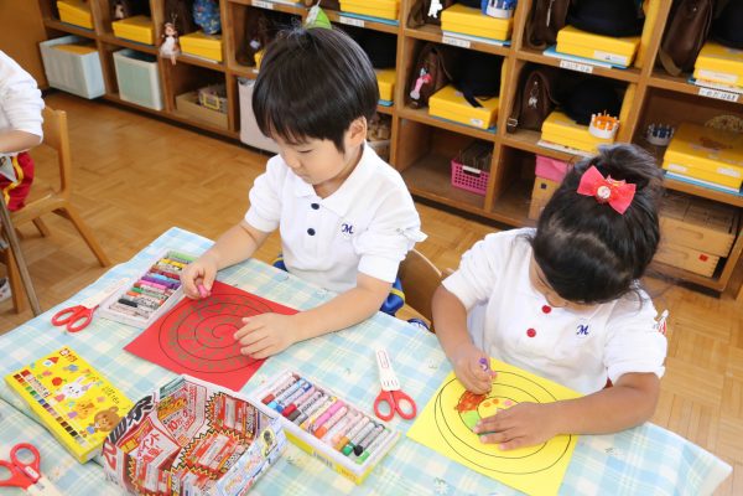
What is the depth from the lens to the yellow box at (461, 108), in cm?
241.8
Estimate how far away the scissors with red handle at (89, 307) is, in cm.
102.6
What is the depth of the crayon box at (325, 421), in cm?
83.0
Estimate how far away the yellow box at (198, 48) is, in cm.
307.0
